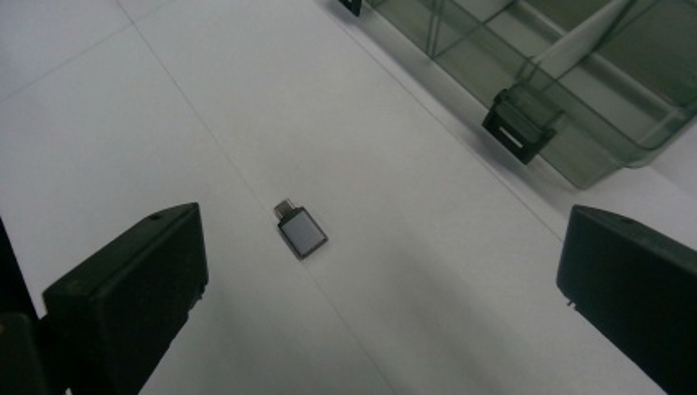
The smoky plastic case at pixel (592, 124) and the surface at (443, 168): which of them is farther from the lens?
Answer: surface at (443, 168)
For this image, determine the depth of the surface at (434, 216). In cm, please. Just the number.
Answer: 16
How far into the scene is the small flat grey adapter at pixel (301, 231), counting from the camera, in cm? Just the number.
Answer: 15
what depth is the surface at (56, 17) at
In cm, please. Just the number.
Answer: 22
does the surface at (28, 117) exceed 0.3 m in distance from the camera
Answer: no
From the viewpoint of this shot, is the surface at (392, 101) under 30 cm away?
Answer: yes
